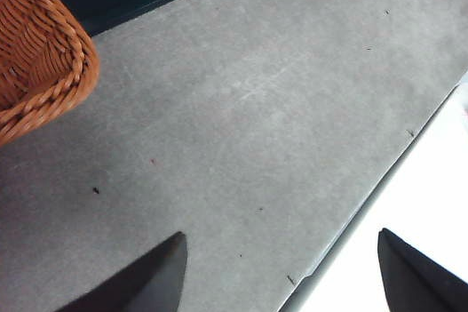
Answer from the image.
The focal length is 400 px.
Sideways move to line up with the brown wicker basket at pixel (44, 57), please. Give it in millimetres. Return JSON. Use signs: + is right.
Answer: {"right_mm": -149}
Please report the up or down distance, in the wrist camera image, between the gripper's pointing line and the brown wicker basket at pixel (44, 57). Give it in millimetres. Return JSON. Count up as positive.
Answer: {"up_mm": 34}
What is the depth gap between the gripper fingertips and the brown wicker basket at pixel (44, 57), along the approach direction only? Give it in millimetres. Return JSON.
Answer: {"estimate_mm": 149}
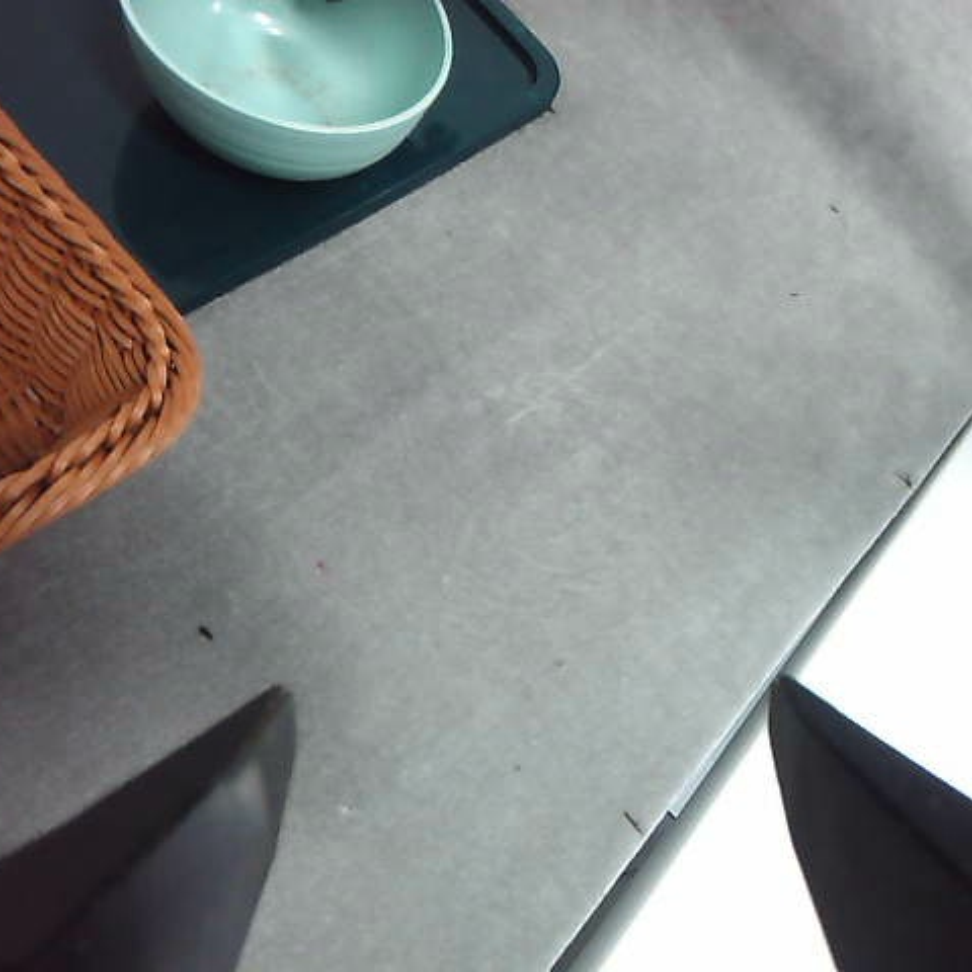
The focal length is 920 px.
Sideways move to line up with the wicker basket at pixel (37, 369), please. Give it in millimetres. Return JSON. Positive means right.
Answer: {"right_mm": -161}
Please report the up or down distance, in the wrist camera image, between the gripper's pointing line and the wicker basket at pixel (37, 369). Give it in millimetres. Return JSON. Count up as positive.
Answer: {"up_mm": 3}
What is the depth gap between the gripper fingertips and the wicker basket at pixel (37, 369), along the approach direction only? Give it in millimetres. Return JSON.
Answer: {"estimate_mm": 185}
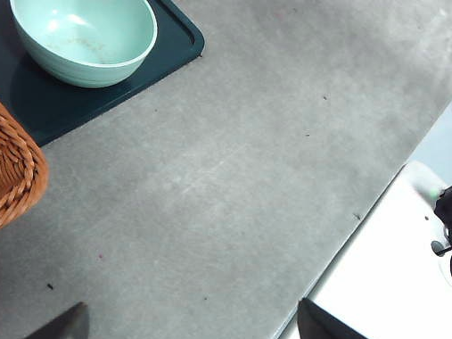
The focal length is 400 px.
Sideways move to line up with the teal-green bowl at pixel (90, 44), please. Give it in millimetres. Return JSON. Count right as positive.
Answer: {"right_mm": -104}
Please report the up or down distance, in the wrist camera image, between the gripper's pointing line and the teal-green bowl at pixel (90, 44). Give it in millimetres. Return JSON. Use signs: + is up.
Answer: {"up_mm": 88}
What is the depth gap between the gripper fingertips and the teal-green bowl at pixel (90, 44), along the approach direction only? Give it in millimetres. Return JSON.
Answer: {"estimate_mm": 328}
